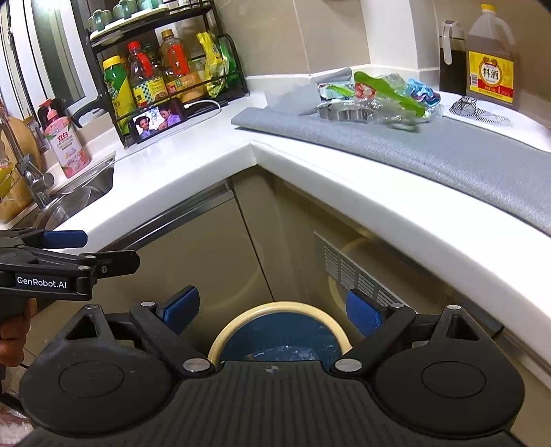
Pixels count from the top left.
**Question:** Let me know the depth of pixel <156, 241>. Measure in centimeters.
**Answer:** 37.6 cm

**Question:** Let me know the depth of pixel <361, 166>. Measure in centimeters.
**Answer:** 25.4 cm

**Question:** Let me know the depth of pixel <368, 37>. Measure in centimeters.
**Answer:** 50.7 cm

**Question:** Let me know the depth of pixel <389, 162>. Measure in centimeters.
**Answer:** 24.0 cm

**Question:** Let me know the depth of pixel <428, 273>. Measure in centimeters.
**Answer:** 21.6 cm

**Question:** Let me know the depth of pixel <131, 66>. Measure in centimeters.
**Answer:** 54.0 cm

